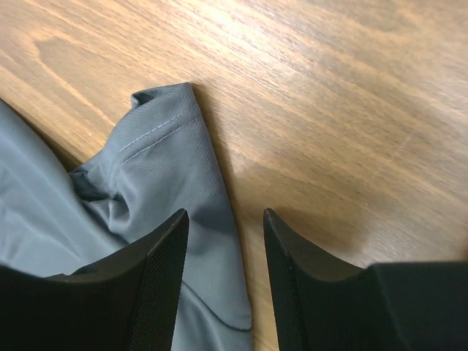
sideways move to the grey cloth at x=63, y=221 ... Left by 12 centimetres
